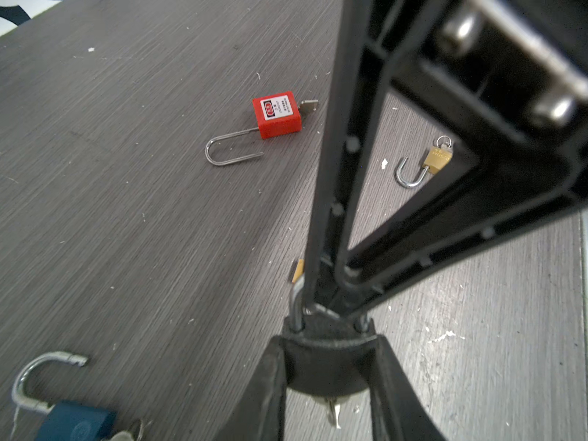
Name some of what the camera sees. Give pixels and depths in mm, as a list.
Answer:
- shackle (296, 305): 86 mm
- black lock (324, 374): 85 mm

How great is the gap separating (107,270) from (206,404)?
0.131 metres

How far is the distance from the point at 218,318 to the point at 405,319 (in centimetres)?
15.3

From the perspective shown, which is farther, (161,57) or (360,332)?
(161,57)

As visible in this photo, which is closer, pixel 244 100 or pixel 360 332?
pixel 360 332

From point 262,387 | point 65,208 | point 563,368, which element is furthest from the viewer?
point 65,208

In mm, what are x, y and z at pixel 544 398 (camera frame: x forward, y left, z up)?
(172, -194, -130)

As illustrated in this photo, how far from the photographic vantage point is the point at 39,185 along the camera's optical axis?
0.266 meters

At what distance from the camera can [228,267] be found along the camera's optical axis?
225 millimetres

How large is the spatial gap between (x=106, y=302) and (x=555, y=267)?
39.7 cm

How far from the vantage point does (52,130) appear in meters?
0.293

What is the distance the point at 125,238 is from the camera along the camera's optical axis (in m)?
0.241

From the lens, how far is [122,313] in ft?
0.708

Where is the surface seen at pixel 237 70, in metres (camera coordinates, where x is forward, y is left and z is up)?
(0.323, 0.070, 0.182)

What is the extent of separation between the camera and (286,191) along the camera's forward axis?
0.250 metres

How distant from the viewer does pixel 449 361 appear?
186 mm

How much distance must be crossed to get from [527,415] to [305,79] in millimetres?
376

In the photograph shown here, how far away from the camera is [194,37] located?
0.350 meters
